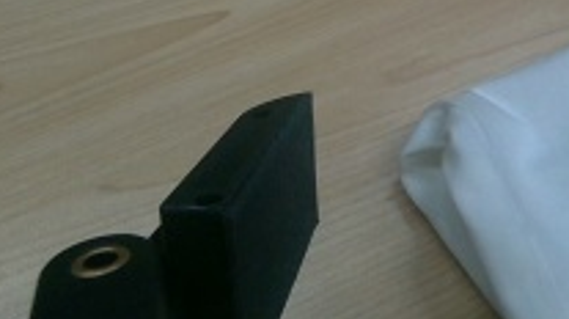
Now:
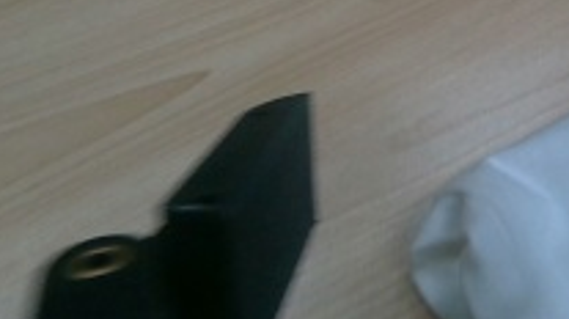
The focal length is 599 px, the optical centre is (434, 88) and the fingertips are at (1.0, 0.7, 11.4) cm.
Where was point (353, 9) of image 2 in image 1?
out of view
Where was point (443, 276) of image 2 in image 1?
[428, 179]
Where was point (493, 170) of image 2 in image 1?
[476, 96]
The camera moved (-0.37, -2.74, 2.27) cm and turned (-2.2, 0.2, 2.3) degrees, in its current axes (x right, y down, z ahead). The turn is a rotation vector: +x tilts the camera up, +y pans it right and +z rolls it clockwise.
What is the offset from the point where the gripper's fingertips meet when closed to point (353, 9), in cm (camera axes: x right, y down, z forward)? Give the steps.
Same point in image 1: out of view, so can't triangulate
Estimated depth ≈ 21.1 cm
Right of the camera = (x − centre x) × depth ÷ focal length = (353 − 434) × 21.1 ÷ 599 = -2.9 cm
Down from the camera = (y − centre y) × depth ÷ focal length = (9 − 88) × 21.1 ÷ 599 = -2.8 cm
Offset = (right, down, depth) − fingertips = (-2.9, -2.8, 21.1) − (1.0, 0.7, 11.4) = (-3.9, -3.5, 9.7) cm
Between the fingers? no
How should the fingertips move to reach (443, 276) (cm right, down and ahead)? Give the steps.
Same point in image 1: (428, 179)
Lens distortion: small
Corrected for the turn = (428, 179) rotated by (2.2, -0.2, -2.3) degrees = (429, 156)
Shift in y = 156 − 276 = -120 px
Pixels from centre = 156 − 88 = 68 px
Depth = (focal length × move down − pixels from centre × move ahead) ÷ shift = (599 × (-2.74) − 68 × 2.27) ÷ (-120) = (-1641.26 − 154.36) ÷ (-120) = -1795.62 ÷ (-120) = 15.0 cm
Right of the camera = (x − centre x) × depth ÷ focal length = (443 − 434) × 15.0 ÷ 599 = 0.2 cm
Down from the camera = (y − centre y) × depth ÷ focal length = (276 − 88) × 15.0 ÷ 599 = 4.7 cm
Offset = (right, down, depth) − fingertips = (0.2, 4.7, 15.0) − (1.0, 0.7, 11.4) = (-0.8, 4.0, 3.6) cm
Between the fingers? no
